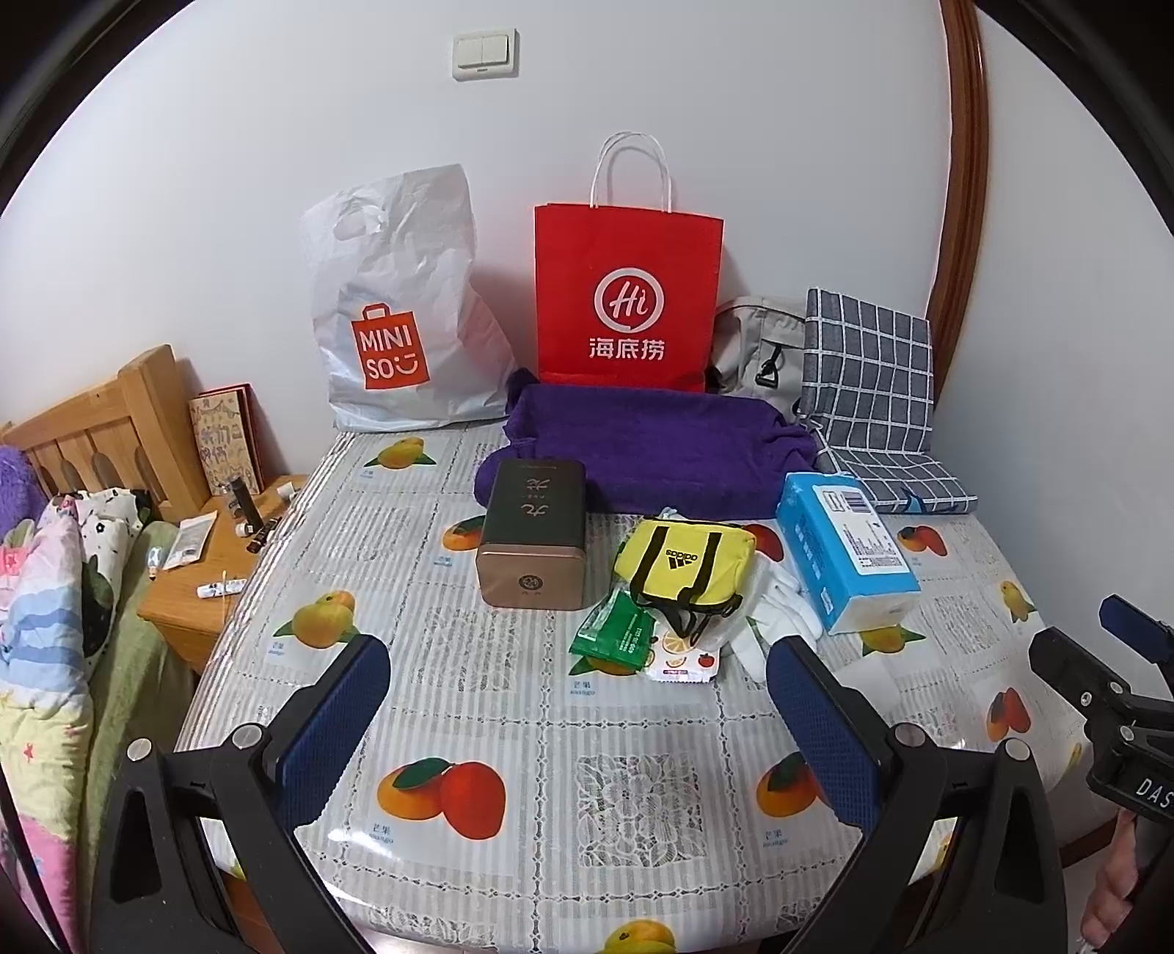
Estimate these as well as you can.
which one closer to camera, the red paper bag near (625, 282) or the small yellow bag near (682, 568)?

The small yellow bag is closer to the camera.

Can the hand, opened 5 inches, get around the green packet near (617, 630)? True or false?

True

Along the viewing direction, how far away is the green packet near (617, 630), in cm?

Its depth is about 33.8 centimeters.

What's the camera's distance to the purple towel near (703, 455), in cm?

About 53.0 centimeters from the camera.

